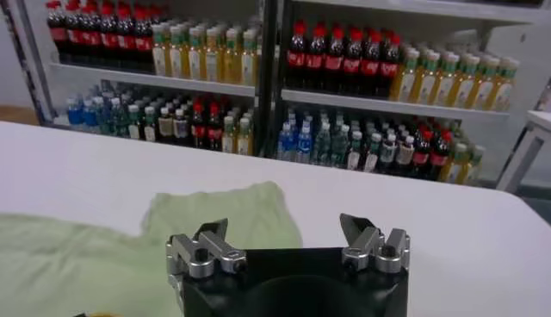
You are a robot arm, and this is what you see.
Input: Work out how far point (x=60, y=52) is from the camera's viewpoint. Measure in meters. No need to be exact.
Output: Roughly 1.20 m from the viewpoint.
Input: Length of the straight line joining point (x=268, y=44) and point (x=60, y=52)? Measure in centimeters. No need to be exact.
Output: Roughly 91 cm in a straight line.
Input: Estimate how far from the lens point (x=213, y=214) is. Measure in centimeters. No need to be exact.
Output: About 35 cm from the camera.
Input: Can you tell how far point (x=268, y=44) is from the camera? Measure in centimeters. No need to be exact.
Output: Roughly 100 cm.
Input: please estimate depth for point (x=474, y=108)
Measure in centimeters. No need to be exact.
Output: Roughly 111 cm from the viewpoint.
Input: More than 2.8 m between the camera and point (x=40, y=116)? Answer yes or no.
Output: no
